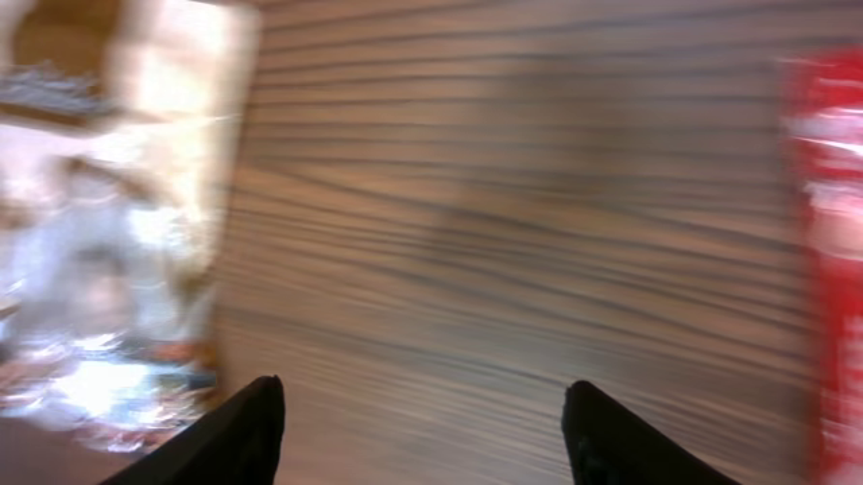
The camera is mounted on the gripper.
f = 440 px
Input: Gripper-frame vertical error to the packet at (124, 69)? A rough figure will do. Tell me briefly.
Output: Shift 6 centimeters up.
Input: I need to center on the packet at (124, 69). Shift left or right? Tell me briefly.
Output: Going by the photo, left.
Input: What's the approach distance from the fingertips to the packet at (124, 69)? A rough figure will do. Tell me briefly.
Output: 11 centimeters forward.
